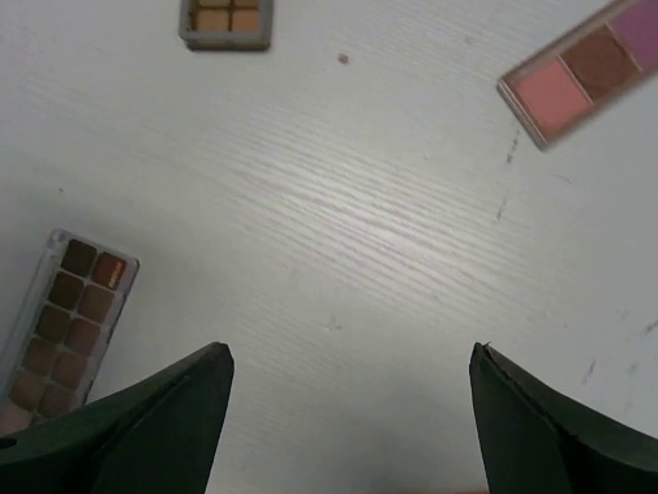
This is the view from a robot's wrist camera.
[request] Would nudging the small tan palette at (227, 8) rightward in the camera's view give it more room from the brown eyeshadow palette at (59, 329)?
A. yes
B. no
[reply] A
[request] After mirroring the image left-to-right, would the small tan palette at (227, 8) sit to the right or left of the mauve palette at (600, 60)?
A. right
B. left
[reply] A
[request] Does the mauve palette at (600, 60) fall inside the right half of the frame?
A. yes
B. no
[reply] A
[request] Should a rope on the brown eyeshadow palette at (59, 329) be pulled leftwards to centre it in the frame?
A. yes
B. no
[reply] B
